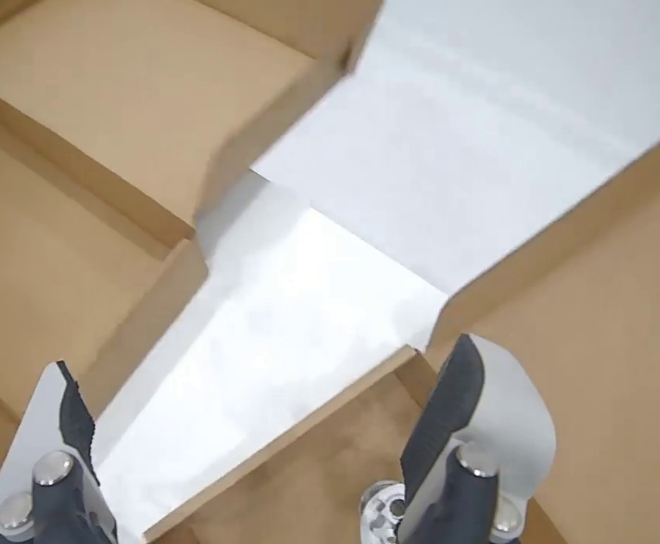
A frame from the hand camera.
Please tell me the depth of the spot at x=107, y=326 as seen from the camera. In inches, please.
11.9 inches
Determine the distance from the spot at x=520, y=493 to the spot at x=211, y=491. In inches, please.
7.5 inches
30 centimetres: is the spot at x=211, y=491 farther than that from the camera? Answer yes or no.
no
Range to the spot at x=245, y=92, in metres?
0.346 metres
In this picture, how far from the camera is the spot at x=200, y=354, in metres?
0.295 metres
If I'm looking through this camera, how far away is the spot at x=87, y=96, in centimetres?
31.8 centimetres
